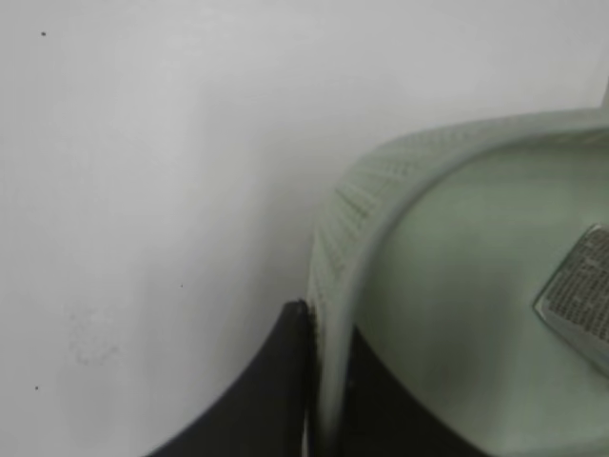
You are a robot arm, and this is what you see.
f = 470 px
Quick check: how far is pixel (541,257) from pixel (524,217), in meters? 0.018 meters
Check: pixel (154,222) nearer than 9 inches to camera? yes
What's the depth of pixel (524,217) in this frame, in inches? 7.1 inches
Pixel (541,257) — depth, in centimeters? 18.3 centimeters
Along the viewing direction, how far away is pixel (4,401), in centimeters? 19.0 centimeters
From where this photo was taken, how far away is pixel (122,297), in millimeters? 188 millimeters
